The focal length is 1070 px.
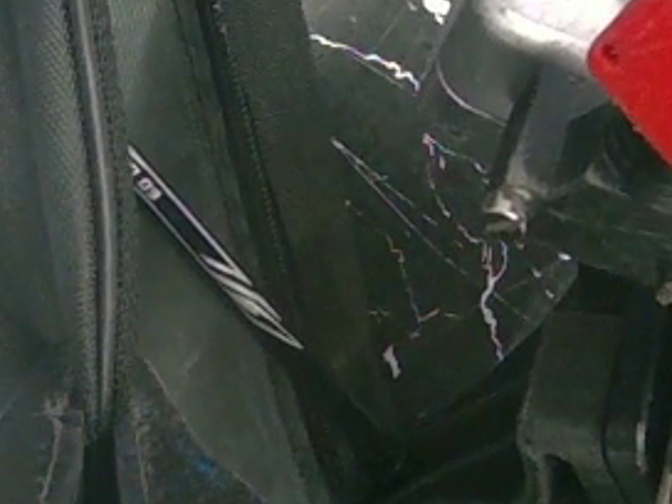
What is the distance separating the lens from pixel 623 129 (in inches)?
4.64

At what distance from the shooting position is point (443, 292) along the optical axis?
0.270 meters

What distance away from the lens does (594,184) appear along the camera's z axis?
0.393 ft

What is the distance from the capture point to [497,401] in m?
0.231

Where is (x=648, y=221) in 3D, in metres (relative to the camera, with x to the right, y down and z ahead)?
(0.032, -0.003, 0.122)

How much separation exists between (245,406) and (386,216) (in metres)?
0.055

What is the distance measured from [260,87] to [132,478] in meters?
0.140

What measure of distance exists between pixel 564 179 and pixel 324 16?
12.1 cm

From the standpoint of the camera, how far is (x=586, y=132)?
0.395 feet

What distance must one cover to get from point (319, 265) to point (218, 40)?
0.057 metres

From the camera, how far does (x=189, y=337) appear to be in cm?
22.9

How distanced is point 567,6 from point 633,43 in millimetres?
14

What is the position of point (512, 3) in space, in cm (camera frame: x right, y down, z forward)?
(1.7, -2.5, 11.5)

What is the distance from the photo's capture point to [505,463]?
0.715 feet

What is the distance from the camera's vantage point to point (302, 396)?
252 millimetres

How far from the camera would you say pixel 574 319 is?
0.164m

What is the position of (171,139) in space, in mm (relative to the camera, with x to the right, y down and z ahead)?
(-33, -23, 215)
